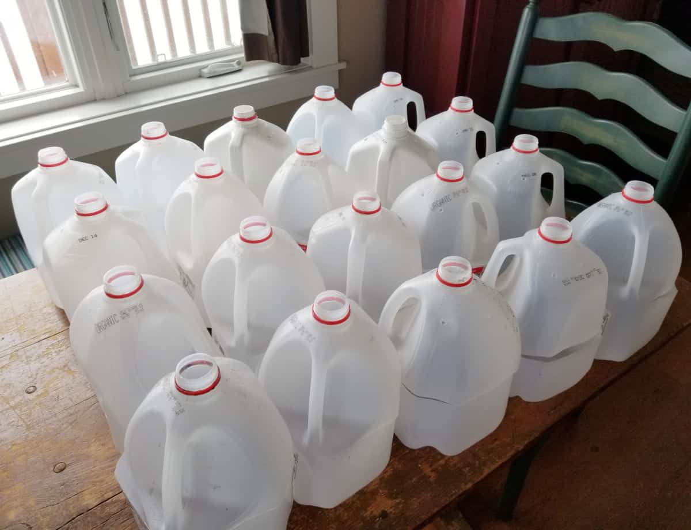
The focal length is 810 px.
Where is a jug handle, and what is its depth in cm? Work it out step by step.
Pixel: (556, 189)
Endpoints: (555, 161), (557, 216)
Span in pixels = √((557 - 555)² + (216 - 161)²) = 55 px
True span ≈ 8.5 cm
Distance = focal length × true span / span in pixels = 810 × 8.5 / 55 = 125.2 cm
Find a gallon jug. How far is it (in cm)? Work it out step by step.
Pixel: (334, 397)
Endpoints: (325, 291), (340, 502)
Span in pixels = √((340 - 325)² + (502 - 291)²) = 212 px
True span ≈ 24.2 cm
Distance = focal length × true span / span in pixels = 810 × 24.2 / 212 = 92.5 cm
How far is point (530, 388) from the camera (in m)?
1.068
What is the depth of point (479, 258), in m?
1.172
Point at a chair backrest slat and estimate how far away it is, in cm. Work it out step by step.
Pixel: (608, 89)
Endpoints: (526, 66), (685, 112)
Span in pixels = √((685 - 526)² + (112 - 66)²) = 166 px
True span ≈ 29.1 cm
Distance = focal length × true span / span in pixels = 810 × 29.1 / 166 = 142.0 cm
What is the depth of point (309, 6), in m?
1.928
